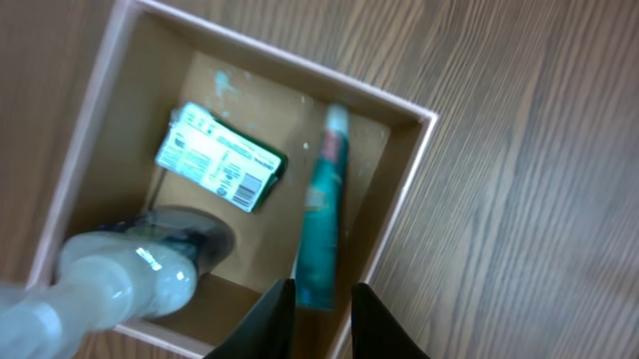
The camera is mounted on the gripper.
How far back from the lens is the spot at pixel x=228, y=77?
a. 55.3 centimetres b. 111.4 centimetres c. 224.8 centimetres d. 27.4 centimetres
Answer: d.
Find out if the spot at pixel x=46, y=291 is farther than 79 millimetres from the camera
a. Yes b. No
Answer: a.
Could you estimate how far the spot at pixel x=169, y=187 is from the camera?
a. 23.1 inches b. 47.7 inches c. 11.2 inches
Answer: c.
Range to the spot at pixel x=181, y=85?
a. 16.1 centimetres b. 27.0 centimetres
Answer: b.
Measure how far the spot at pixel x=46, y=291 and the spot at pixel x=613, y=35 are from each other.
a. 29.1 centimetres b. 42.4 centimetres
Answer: b.
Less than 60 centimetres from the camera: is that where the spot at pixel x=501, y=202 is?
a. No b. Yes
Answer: b.
